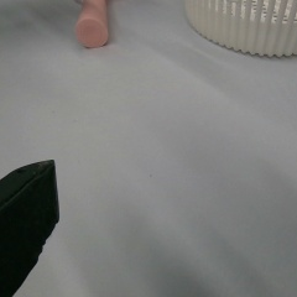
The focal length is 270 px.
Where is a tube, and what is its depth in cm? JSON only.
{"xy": [92, 24], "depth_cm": 24.8}
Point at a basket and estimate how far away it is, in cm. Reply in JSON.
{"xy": [271, 21], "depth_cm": 19.8}
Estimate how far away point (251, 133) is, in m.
0.180
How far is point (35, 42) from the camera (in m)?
0.287
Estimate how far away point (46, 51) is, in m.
0.274
